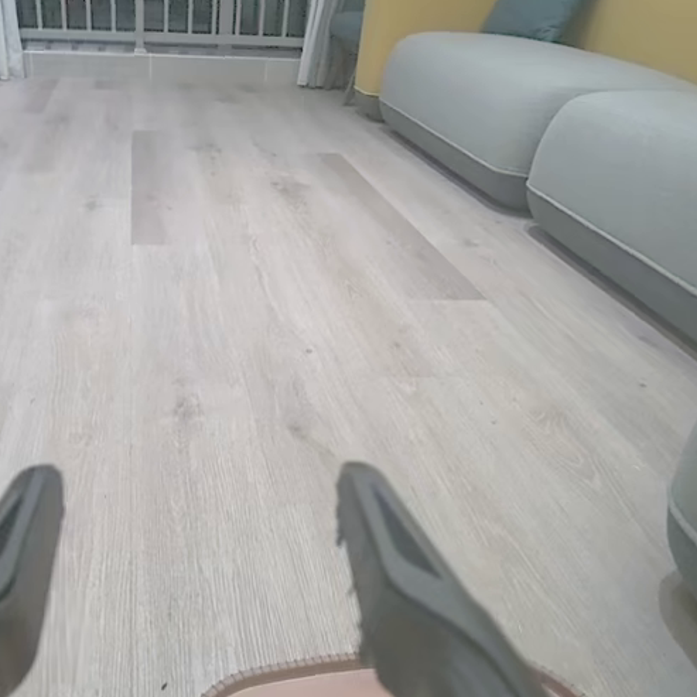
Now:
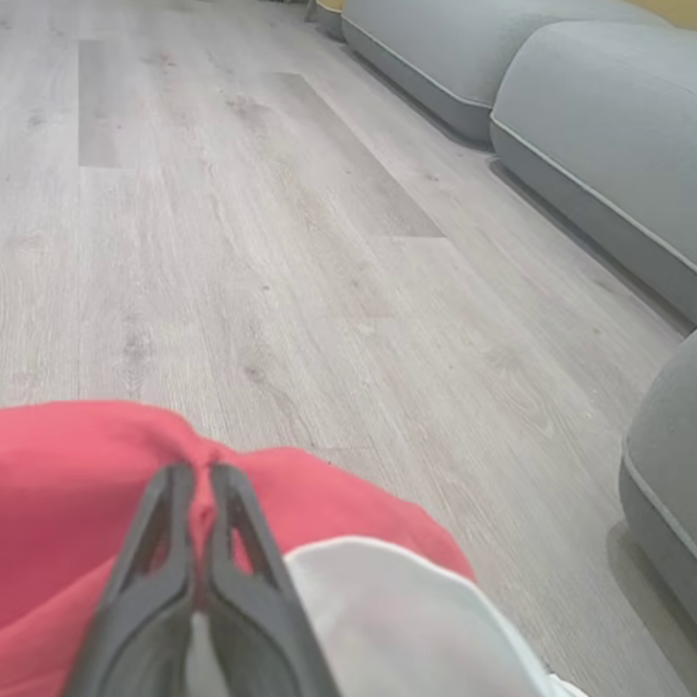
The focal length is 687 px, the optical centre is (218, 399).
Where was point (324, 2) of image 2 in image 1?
[362, 87]
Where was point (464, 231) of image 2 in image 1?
[504, 293]
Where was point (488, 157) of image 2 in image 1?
[526, 223]
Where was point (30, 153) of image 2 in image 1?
[86, 234]
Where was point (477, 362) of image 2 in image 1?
[519, 418]
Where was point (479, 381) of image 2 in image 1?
[523, 435]
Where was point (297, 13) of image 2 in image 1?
[337, 98]
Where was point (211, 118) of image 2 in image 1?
[255, 196]
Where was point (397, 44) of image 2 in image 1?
[433, 121]
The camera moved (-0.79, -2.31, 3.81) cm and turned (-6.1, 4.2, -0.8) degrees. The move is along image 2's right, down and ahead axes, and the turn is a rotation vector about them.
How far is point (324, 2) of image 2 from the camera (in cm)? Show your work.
Match in image 1: (362, 87)
Lens distortion: small
Without the rotation = (362, 87) rotated by (6.1, -4.2, 0.8) degrees = (322, 1)
Shift in x = 322 - 324 = -2 px, too small to triangulate
Estimated depth: about 283.7 cm
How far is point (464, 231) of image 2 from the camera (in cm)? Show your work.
Match in image 1: (504, 293)
Lens distortion: small
Without the rotation = (504, 293) rotated by (6.1, -4.2, 0.8) degrees = (454, 224)
Shift in x = 454 - 464 = -10 px
Pixels from centre = 454 - 218 = 236 px
Depth = (focal length * move right - pixels from centre * move ahead) / shift = (687 * (-0.79) - 236 * 3.81) / (-10) = (-542.73 - 899.16) / (-10) = -1441.89 / (-10) = 144.2 cm
